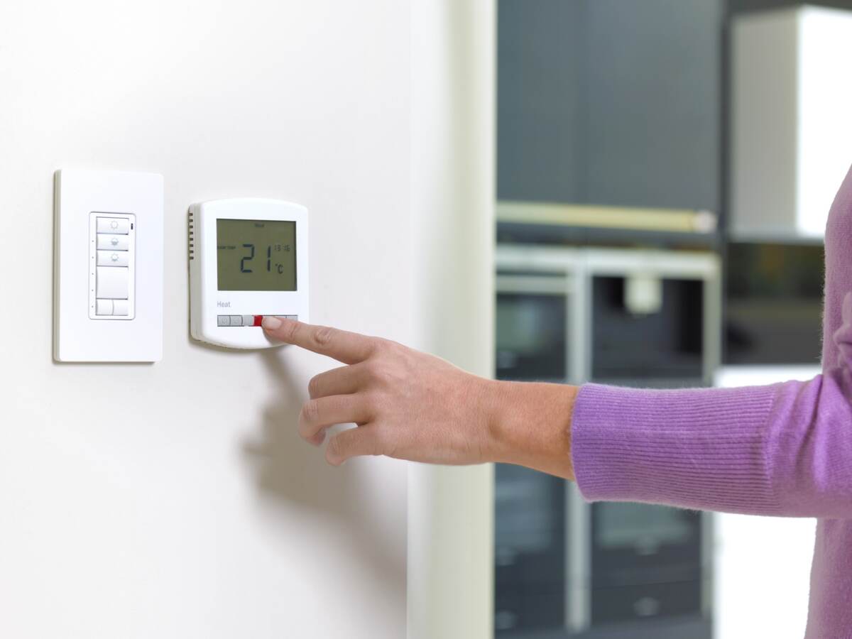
the white wall plate est. width ... 2.6 inches
the white wall plate len ... 4.6 inches
width of the thermostat ... 3.0 inches
range to the thermostat ... 36.3 inches
camera depth of the white wall plate ... 35.0 inches
